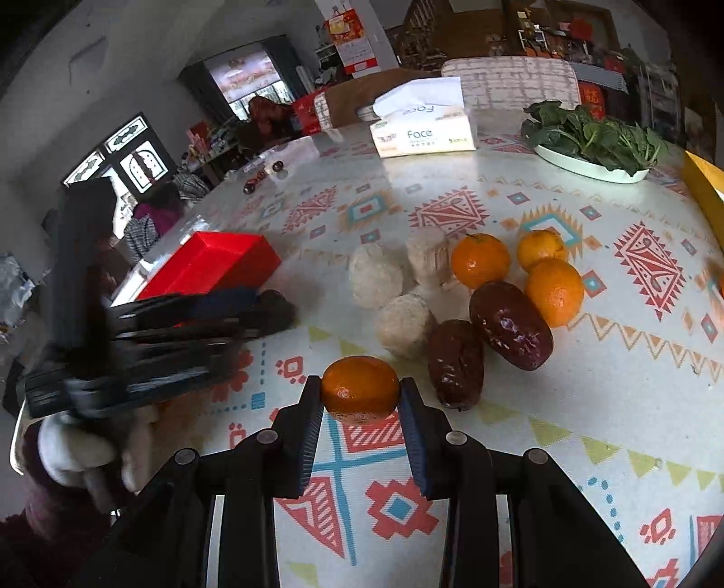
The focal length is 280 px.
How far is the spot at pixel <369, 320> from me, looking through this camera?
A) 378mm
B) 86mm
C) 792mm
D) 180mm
D
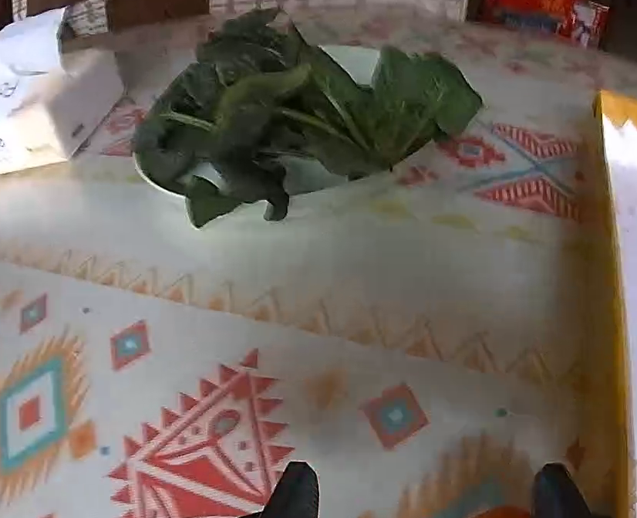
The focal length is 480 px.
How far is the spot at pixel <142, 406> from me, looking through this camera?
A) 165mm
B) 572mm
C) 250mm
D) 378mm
A
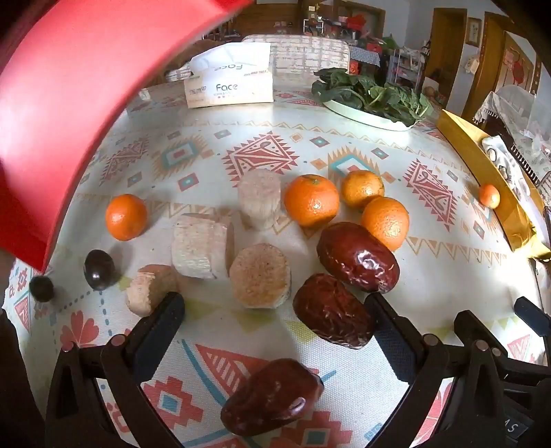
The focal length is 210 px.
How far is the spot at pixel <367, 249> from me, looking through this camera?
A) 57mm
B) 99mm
B
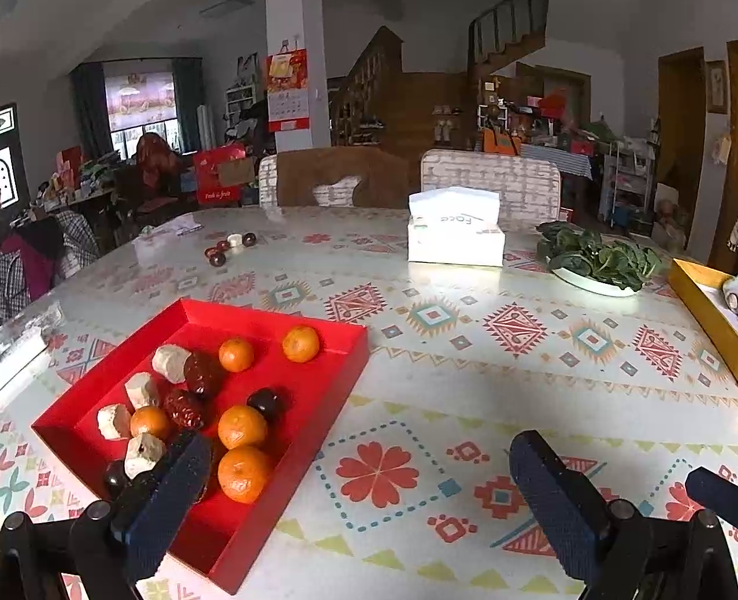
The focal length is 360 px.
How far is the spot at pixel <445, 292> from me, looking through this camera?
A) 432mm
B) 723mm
A
